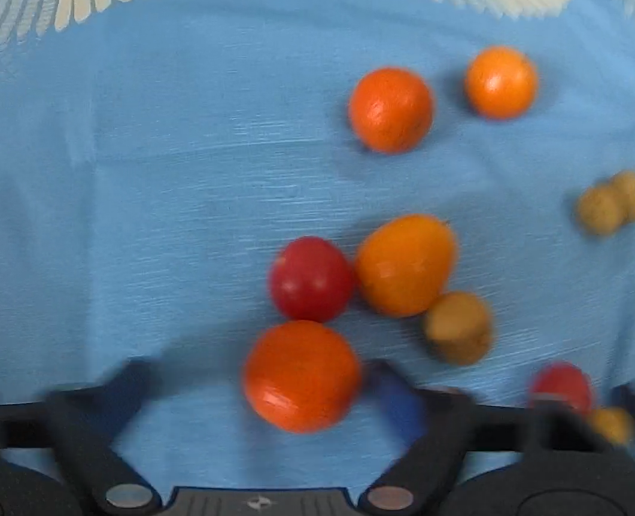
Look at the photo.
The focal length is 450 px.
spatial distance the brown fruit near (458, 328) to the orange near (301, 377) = 5.9 cm.
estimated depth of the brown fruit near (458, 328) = 15.0 cm.
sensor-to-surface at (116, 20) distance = 20.7 cm.
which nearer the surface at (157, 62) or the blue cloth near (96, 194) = The blue cloth near (96, 194).
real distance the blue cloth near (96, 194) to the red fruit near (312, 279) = 9.9 cm.
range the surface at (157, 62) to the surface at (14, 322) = 14.1 cm.
